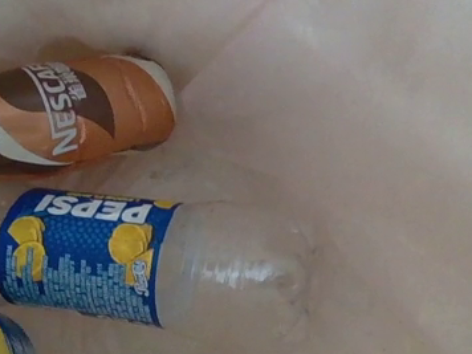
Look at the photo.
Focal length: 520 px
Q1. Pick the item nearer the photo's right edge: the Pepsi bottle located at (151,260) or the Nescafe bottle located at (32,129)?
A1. The Pepsi bottle

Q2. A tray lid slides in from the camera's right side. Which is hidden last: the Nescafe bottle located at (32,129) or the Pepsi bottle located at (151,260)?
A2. The Nescafe bottle

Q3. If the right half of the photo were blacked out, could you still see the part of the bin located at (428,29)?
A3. No

